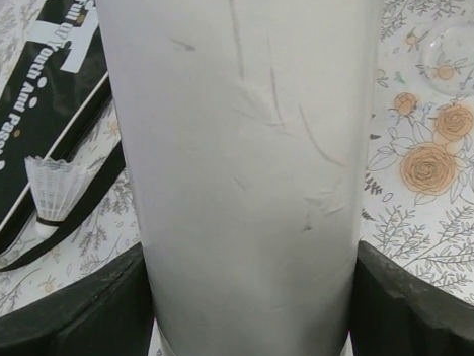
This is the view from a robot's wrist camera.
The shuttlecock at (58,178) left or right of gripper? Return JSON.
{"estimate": "left"}
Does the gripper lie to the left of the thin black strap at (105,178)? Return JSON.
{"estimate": false}
